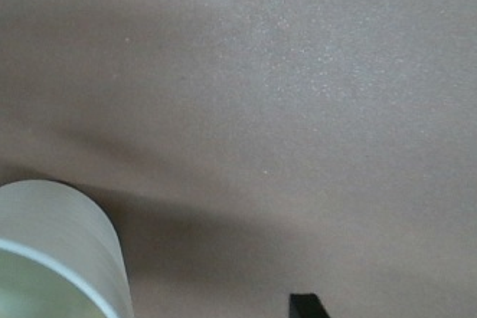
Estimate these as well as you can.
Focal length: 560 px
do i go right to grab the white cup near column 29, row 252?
no
